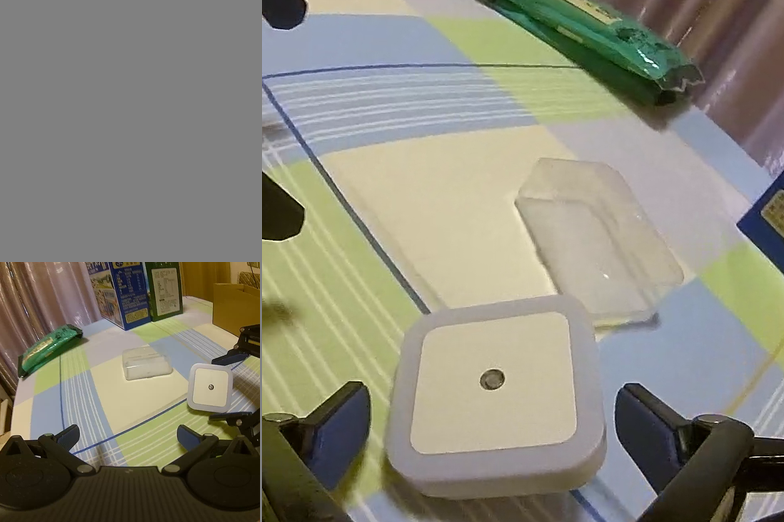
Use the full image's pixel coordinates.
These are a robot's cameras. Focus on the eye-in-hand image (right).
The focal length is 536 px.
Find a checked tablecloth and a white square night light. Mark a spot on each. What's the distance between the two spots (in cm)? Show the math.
Checked tablecloth: pixel (367, 86), depth ≈ 28.4 cm
White square night light: pixel (496, 400), depth ≈ 12.9 cm
Difference across the image ≈ 15.2 cm
Depth difference = 28.4 − 12.9 = 15.5 cm
Straight-line distance = √(difference across the image² + depth difference²) = √(15.2² + 15.5²) = 21.7 cm
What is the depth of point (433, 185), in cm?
24.8
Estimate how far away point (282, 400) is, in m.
0.149
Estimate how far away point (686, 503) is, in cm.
6.6
